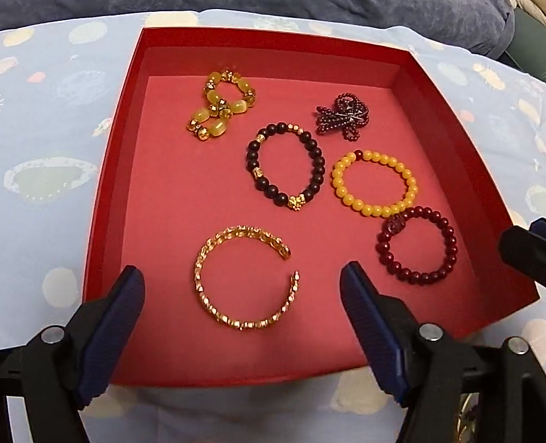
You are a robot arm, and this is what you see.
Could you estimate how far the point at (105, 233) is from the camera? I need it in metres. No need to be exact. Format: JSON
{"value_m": 0.15}
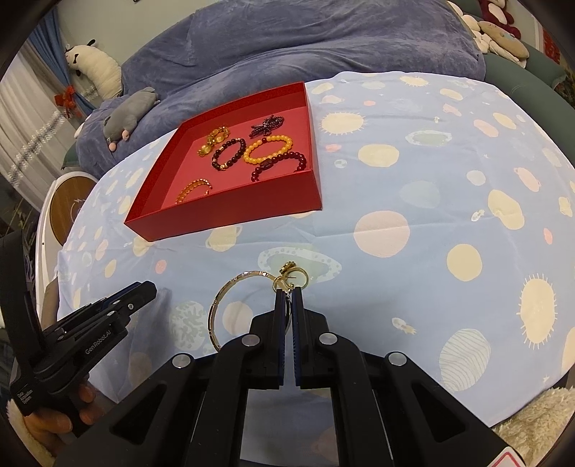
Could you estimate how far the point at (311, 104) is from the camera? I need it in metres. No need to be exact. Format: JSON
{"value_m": 0.33}
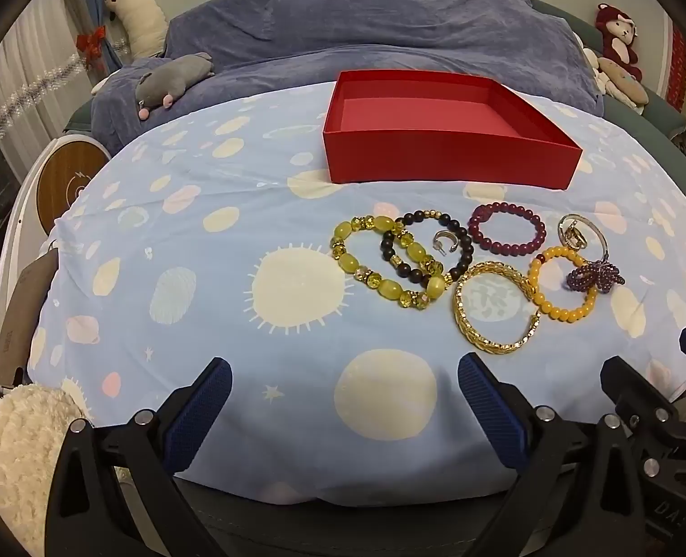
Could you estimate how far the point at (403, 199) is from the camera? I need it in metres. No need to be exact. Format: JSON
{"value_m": 0.21}
